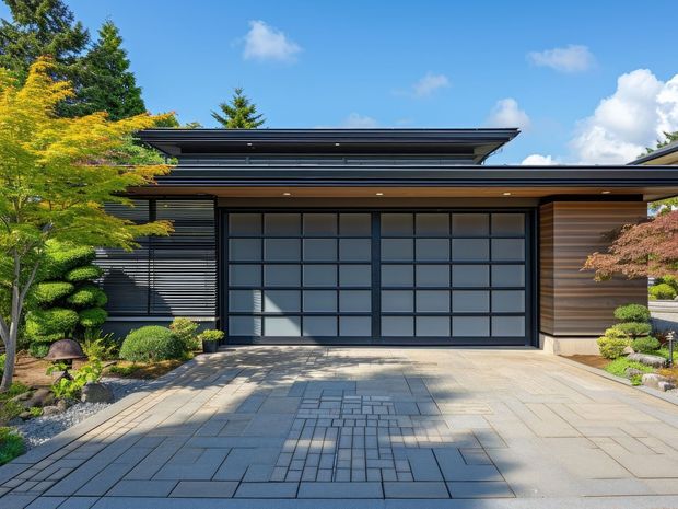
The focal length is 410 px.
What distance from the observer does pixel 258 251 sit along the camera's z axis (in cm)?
1020

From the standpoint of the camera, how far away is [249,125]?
3741 centimetres

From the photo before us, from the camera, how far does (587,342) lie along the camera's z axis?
29.8 feet

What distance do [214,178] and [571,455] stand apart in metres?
7.44

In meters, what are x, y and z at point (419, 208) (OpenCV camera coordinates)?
(1.93, -1.10, 9.94)

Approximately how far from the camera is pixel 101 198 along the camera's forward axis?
6184 millimetres

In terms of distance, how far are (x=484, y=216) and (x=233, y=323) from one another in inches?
263

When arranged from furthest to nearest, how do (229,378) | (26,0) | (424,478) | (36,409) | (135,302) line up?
(26,0) → (135,302) → (229,378) → (36,409) → (424,478)

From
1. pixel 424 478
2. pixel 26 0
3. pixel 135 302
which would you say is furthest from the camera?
pixel 26 0

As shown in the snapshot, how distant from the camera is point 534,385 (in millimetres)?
6723

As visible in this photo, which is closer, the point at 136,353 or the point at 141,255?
the point at 136,353

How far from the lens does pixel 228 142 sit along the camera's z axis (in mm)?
12992

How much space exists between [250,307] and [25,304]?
14.7ft

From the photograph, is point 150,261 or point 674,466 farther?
point 150,261

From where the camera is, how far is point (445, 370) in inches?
306

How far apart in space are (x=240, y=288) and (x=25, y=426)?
551 cm

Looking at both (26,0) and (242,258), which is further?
(26,0)

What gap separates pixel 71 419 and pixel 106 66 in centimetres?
3000

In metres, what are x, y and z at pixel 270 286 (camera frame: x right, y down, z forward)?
(-1.68, 0.78, 10.17)

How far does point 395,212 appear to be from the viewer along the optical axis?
10047 millimetres

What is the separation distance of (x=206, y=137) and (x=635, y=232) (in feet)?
38.2

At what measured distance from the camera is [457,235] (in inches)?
397

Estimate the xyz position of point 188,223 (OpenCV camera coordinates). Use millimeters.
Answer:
(-3467, -706, 9547)
